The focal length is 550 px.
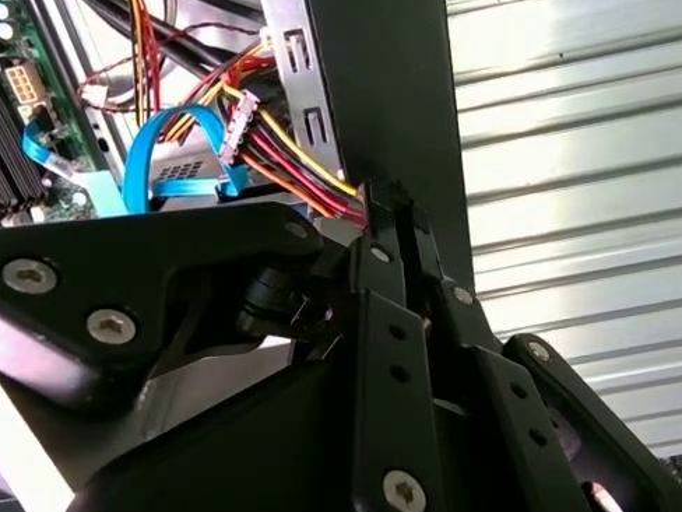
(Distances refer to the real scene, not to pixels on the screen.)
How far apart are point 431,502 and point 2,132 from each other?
1.104 feet

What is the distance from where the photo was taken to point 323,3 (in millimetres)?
147

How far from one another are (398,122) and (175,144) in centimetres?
20.8

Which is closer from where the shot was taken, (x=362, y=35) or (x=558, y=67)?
(x=362, y=35)

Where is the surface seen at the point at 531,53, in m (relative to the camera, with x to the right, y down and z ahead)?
(0.112, -0.118, 0.323)

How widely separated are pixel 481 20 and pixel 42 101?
25.0cm

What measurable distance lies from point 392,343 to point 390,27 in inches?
3.84

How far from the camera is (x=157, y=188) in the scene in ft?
0.92

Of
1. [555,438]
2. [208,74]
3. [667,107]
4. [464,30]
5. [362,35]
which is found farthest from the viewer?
[667,107]

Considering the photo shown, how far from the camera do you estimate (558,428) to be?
0.362 feet

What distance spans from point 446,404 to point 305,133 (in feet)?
0.33

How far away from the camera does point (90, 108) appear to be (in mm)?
319

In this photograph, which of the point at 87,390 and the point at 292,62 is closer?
the point at 87,390

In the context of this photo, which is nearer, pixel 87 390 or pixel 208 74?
pixel 87 390

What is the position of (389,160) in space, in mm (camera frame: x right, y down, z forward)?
(15, -29, 170)

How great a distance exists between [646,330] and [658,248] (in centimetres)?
7.5

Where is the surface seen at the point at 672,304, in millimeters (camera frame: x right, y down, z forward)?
(253, 37, 417)

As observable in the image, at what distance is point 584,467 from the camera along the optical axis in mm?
105

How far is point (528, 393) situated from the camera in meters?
0.10

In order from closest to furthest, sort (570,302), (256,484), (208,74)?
(256,484) → (208,74) → (570,302)

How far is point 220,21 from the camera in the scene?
30.4 cm

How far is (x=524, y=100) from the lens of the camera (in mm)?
337

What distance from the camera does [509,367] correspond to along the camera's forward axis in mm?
99
